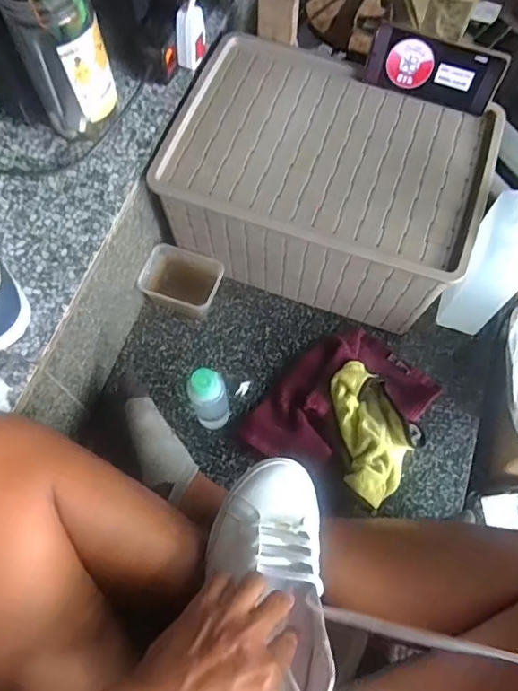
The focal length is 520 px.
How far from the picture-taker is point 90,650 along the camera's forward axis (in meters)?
0.425

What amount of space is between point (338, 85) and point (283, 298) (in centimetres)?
29.3

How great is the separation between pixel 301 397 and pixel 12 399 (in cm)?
34.5

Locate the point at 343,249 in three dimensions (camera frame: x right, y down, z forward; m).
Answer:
(0.099, -0.111, 0.610)

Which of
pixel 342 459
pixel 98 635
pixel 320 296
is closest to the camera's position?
pixel 98 635

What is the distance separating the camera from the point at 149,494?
505 millimetres

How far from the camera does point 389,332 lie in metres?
0.751

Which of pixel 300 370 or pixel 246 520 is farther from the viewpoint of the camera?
pixel 300 370

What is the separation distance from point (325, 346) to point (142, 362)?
0.837 ft

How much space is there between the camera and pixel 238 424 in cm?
68.4

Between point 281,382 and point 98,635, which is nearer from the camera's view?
point 98,635

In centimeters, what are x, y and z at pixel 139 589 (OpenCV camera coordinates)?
(-10.7, 21.8, 45.6)

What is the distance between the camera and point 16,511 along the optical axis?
410mm

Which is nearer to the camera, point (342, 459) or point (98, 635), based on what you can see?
point (98, 635)

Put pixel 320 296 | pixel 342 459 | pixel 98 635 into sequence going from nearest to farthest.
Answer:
pixel 98 635
pixel 342 459
pixel 320 296

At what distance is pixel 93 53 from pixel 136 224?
0.186 metres

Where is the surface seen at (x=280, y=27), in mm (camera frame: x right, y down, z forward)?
(29, -419, 701)

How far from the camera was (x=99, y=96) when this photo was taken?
61.2 centimetres

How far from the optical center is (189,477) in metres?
0.608

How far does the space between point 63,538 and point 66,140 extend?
47.2cm

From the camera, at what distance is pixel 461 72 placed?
65.7cm

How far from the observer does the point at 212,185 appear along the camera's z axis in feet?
2.083

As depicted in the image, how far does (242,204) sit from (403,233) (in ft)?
0.635
